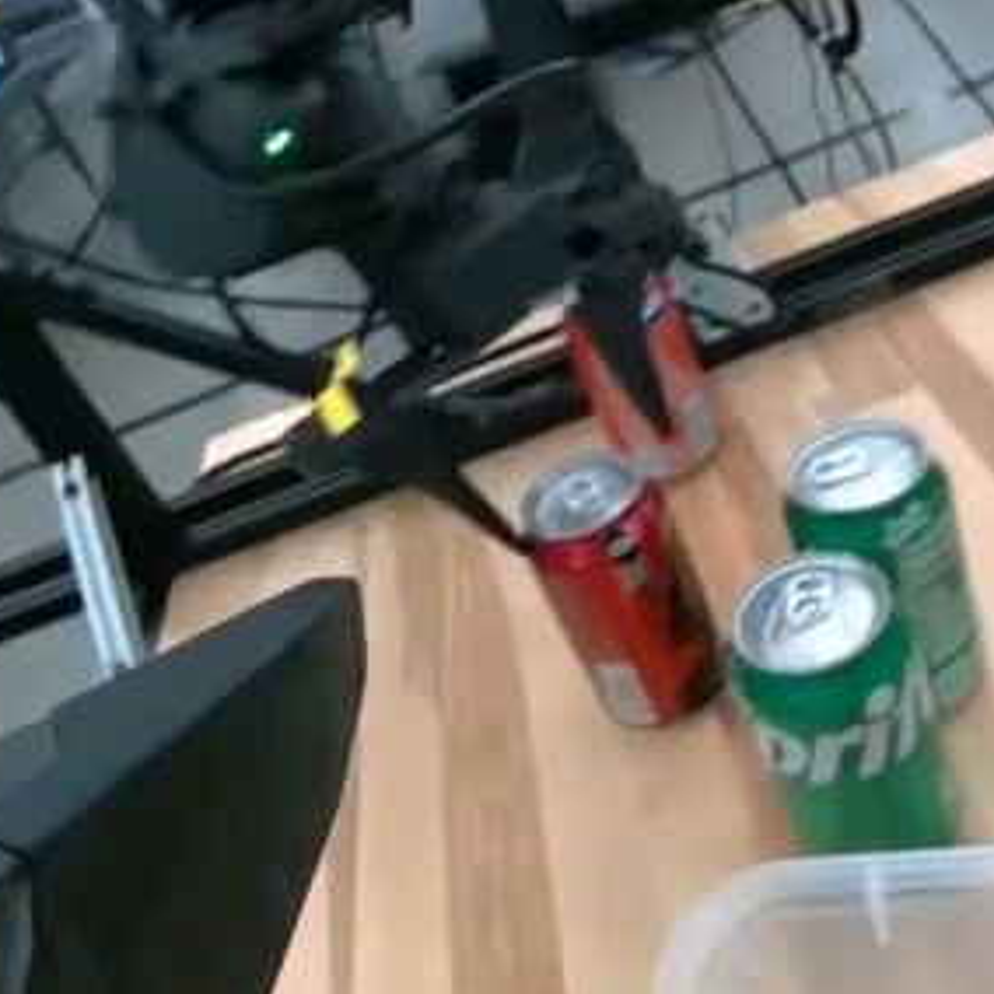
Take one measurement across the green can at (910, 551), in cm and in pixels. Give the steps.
Actual span ≈ 10.5 cm
Endpoints: (812, 439), (978, 629)
Span in pixels = √((978 − 812)² + (629 − 439)²) = 252 px
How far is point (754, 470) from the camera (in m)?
0.663
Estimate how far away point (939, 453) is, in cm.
62.0
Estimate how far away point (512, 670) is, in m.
0.591
